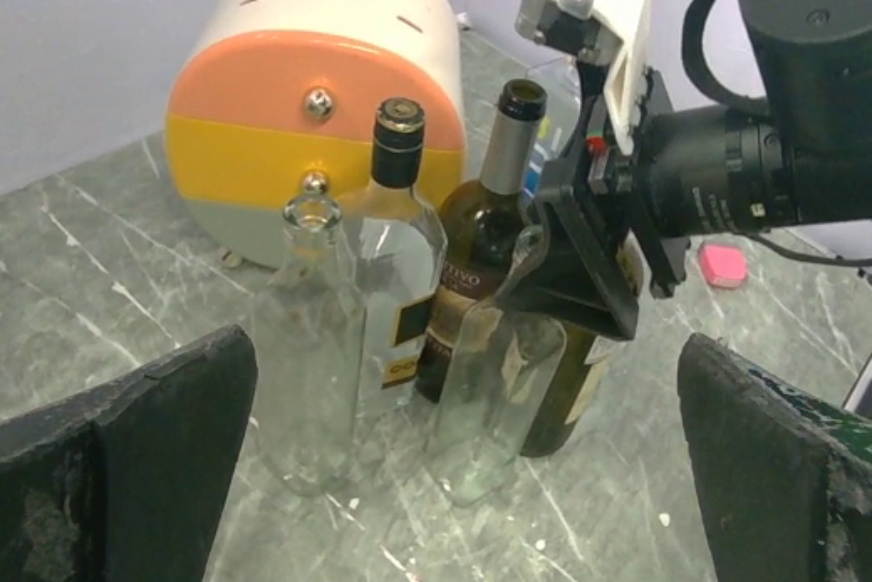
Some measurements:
[request] Would the horizontal pixel coordinate of the centre be larger than that of the wine bottle at (581, 379)?
[reply] no
[request] Turn this photo upside down. Is the gripper then to the right or left of the wine bottle at (581, 379)?
[reply] right
